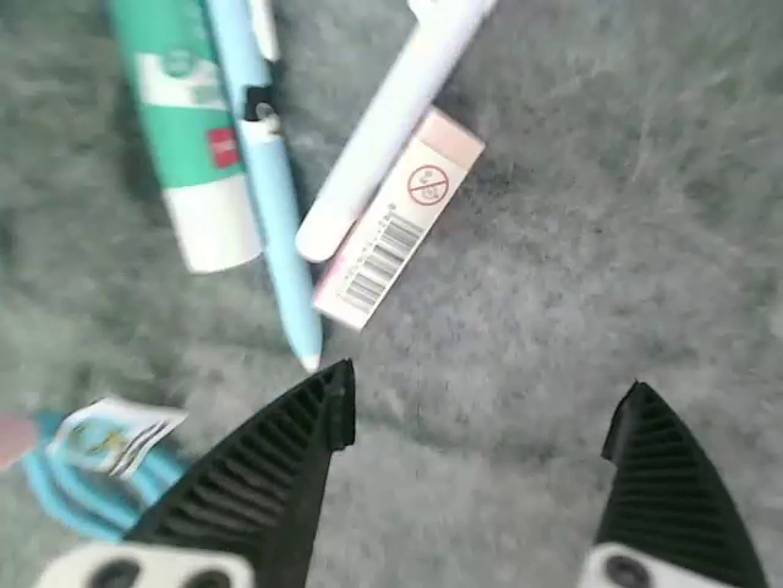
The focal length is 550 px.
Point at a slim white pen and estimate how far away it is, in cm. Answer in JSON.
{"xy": [442, 37], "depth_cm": 13.5}
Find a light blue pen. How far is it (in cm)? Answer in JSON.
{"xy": [246, 70], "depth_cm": 13.2}
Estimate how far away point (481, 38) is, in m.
0.140
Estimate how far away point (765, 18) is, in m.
0.136
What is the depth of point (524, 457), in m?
0.187
